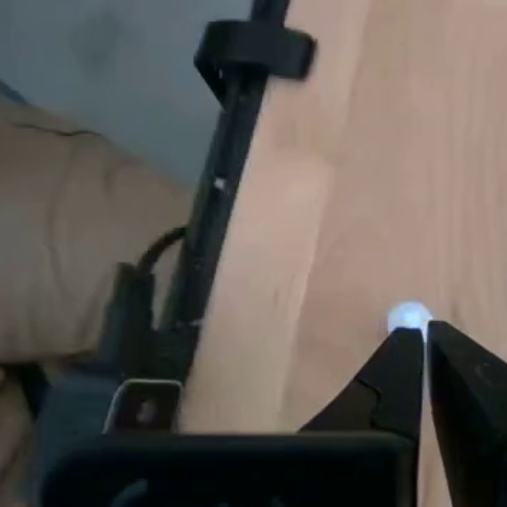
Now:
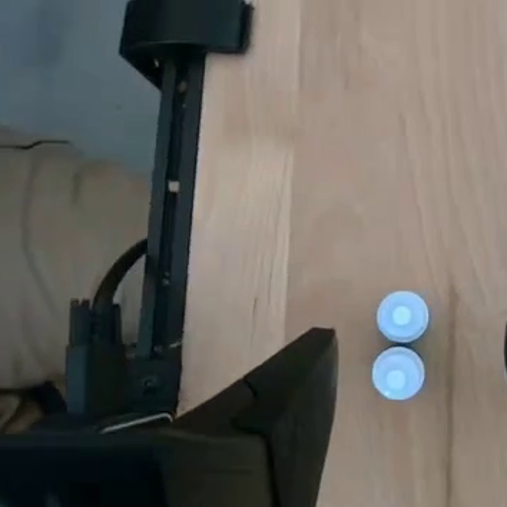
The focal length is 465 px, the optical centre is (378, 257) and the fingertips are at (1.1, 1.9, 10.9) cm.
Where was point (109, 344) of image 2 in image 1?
[142, 309]
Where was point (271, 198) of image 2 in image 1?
[305, 207]
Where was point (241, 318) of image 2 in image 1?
[261, 308]
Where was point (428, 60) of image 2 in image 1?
[463, 112]
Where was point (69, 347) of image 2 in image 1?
[111, 306]
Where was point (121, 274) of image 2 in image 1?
[162, 250]
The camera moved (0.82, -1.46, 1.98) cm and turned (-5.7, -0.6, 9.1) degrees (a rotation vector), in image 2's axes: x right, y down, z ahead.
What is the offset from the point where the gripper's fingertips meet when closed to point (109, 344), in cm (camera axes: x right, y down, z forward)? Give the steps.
Same point in image 1: (142, 309)
Lens distortion: small
With the camera's turn undone = (142, 309) rotated by (5.7, 0.6, -9.1) degrees = (158, 298)
Parallax in x = 158 - 109 = 49 px
Pixels from centre = 158 - 378 = -220 px
Depth = (focal length · move right - pixels from centre · move ahead) / parallax = (465 · 0.82 - (-220) · 1.98) / 49 = (381.3 - (-435.6)) / 49 = 816.9 / 49 = 16.7 cm
Right of the camera ≈ -9.8 cm
Down from the camera ≈ 3.2 cm
Offset = (right, down, depth) - fingertips = (-9.8, 3.2, 16.7) - (1.1, 1.9, 10.9) = (-10.9, 1.3, 5.8) cm
If I closed now, would that point be between the fingertips? no
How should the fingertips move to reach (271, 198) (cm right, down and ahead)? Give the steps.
Same point in image 1: (305, 207)
Lens distortion: small
With the camera's turn undone = (305, 207) rotated by (5.7, 0.6, -9.1) degrees = (298, 172)
Parallax in x = 298 - 271 = 27 px
Pixels from centre = 298 - 378 = -80 px
Depth = (focal length · move right - pixels from centre · move ahead) / parallax = (465 · 0.82 - (-80) · 1.98) / 27 = (381.3 - (-158.4)) / 27 = 539.7 / 27 = 20.0 cm
Right of the camera = (x - centre x) · depth / focal length = (271 - 378) · 20.0 / 465 = -4.6 cm
Down from the camera = (y - centre y) · depth / focal length = (198 - 257) · 20.0 / 465 = -2.5 cm
Offset = (right, down, depth) - fingertips = (-4.6, -2.5, 20.0) - (1.1, 1.9, 10.9) = (-5.7, -4.4, 9.1) cm
If I closed now, would that point be between the fingertips? no
